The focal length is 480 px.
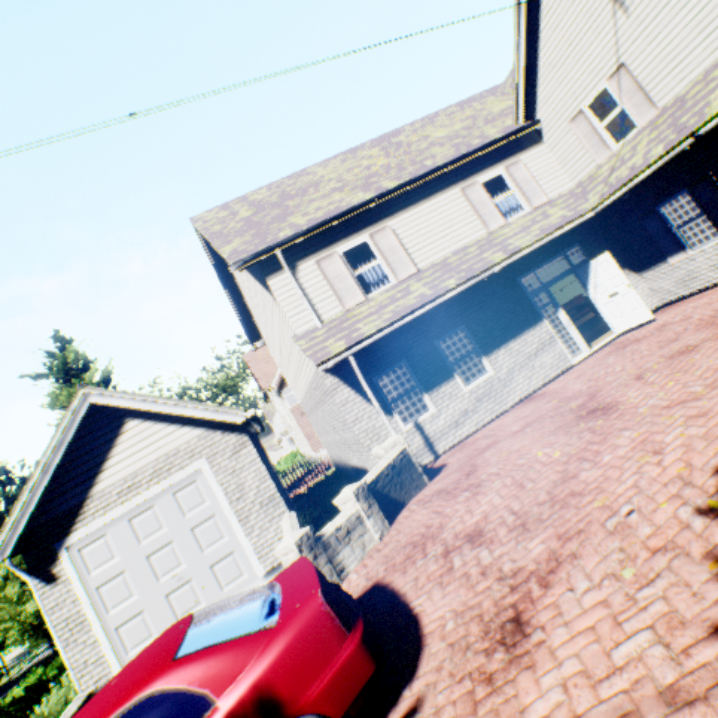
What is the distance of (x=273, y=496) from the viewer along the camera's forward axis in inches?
460

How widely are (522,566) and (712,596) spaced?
1.77 m

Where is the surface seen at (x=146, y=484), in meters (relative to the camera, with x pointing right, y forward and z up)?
(-4.88, 11.27, -2.84)

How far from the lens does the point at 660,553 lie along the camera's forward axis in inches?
143

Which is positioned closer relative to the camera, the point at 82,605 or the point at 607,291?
the point at 82,605

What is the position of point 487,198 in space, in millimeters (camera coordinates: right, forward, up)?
(3889, 14003, 4876)

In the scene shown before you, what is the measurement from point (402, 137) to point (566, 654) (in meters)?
18.3

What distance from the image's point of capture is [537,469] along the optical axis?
6.64 meters

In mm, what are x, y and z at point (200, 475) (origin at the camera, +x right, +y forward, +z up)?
(-3744, 11545, -2701)

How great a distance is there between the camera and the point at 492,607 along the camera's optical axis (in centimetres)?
432

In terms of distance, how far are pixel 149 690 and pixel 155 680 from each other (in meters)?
0.07

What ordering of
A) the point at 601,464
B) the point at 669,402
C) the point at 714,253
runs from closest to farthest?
the point at 601,464 → the point at 669,402 → the point at 714,253

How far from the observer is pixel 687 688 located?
106 inches

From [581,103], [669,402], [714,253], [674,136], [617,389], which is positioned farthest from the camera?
[581,103]

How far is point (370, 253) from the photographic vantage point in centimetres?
1358

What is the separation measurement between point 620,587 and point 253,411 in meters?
8.77

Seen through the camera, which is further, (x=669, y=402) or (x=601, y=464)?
(x=669, y=402)

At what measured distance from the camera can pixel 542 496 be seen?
226 inches

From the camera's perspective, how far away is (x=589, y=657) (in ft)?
10.7

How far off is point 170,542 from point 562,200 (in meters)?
14.1

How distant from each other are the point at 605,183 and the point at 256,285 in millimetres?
10521

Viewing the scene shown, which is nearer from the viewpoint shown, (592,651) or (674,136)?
(592,651)

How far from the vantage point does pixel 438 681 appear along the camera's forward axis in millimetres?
4025
